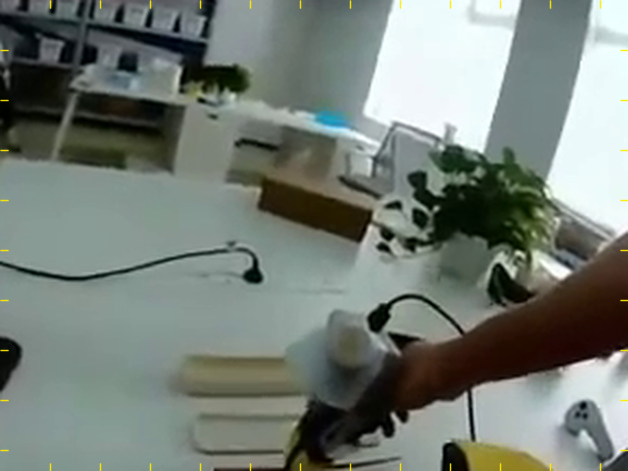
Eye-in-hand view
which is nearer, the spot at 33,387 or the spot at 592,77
The spot at 33,387.

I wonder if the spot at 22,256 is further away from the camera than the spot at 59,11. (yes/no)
No.

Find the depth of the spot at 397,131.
~3.45 m.

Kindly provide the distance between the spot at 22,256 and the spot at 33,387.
~0.32 m.

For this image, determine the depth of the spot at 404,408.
~0.38 m.

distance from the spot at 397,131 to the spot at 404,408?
~3.26 m.

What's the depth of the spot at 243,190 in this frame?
~1.36 m.

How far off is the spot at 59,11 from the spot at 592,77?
~5.66 m.

